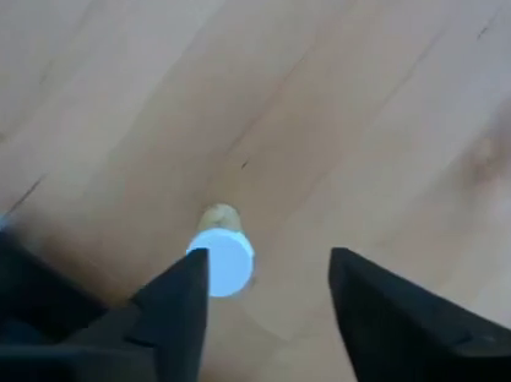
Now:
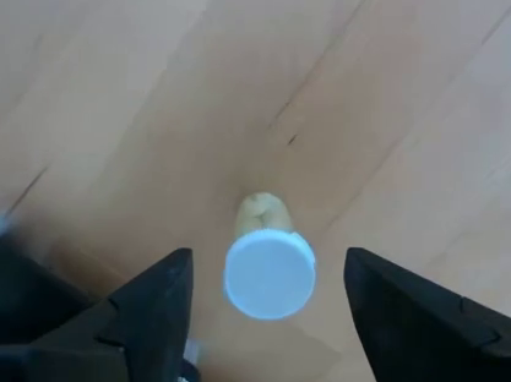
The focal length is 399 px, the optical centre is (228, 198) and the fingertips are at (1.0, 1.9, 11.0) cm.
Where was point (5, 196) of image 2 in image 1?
[7, 199]
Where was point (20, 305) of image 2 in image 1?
[18, 289]
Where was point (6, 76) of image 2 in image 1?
[15, 101]
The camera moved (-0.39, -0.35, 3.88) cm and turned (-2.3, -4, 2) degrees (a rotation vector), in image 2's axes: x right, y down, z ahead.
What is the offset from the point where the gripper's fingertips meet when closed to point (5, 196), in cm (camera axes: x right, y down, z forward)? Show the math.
Match in image 1: (7, 199)
Lens distortion: small
Corrected for the turn = (7, 199) rotated by (2.3, 4, -2) degrees = (42, 190)
Disparity in x = 42 - 5 = 37 px
Pixels from centre = 42 - 228 = -186 px
Depth = (focal length * move right - pixels from centre * move ahead) / disparity = (399 * (-0.39) - (-186) * 3.88) / 37 = (-155.61 - (-721.68)) / 37 = 566.07 / 37 = 15.3 cm
Right of the camera = (x - centre x) * depth / focal length = (5 - 228) * 15.3 / 399 = -8.6 cm
Down from the camera = (y - centre y) * depth / focal length = (196 - 198) * 15.3 / 399 = -0.1 cm
From the fingertips = (right, down, depth) - fingertips = (-8.6, -0.1, 15.3) - (1.0, 1.9, 11.0) = (-9.6, -2.0, 4.3) cm
Is that point where the fingertips would close? no
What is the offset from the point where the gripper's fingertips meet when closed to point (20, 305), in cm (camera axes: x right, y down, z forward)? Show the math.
Match in image 1: (18, 289)
Lens distortion: small
Corrected for the turn = (18, 289) rotated by (2.3, 4, -2) degrees = (57, 276)
Disparity in x = 57 - 20 = 37 px
Pixels from centre = 57 - 228 = -171 px
Depth = (focal length * move right - pixels from centre * move ahead) / disparity = (399 * (-0.39) - (-171) * 3.88) / 37 = (-155.61 - (-663.48)) / 37 = 507.87 / 37 = 13.7 cm
Right of the camera = (x - centre x) * depth / focal length = (20 - 228) * 13.7 / 399 = -7.1 cm
Down from the camera = (y - centre y) * depth / focal length = (305 - 198) * 13.7 / 399 = 3.7 cm
From the fingertips = (right, down, depth) - fingertips = (-7.1, 3.7, 13.7) - (1.0, 1.9, 11.0) = (-8.1, 1.8, 2.7) cm
Is that point where the fingertips would close? no
